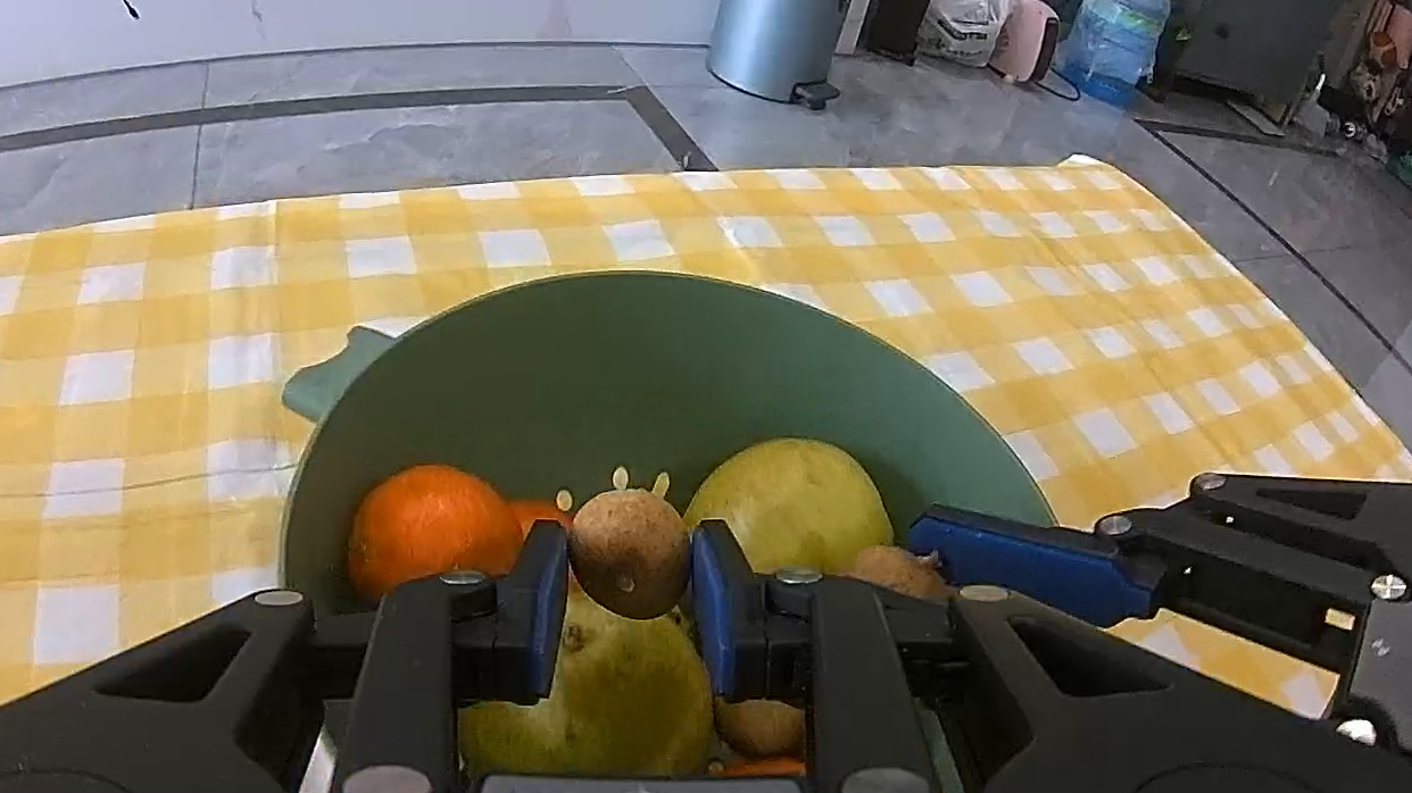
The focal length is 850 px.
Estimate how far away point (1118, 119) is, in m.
2.09
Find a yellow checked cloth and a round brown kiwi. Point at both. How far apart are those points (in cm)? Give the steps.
Yellow checked cloth: pixel (11, 401), depth ≈ 26.1 cm
Round brown kiwi: pixel (631, 554), depth ≈ 13.7 cm
Difference across the image ≈ 24.1 cm
Depth difference = 26.1 - 13.7 = 12.4 cm
Total distance = sqrt(difference across the image^2 + depth difference^2) = sqrt(24.1^2 + 12.4^2) = 27.1 cm
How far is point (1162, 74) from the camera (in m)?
2.27
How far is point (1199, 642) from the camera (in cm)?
27.9
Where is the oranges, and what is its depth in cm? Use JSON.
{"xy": [432, 528], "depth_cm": 18.9}
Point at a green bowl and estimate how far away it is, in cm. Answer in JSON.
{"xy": [637, 344], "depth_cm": 26.3}
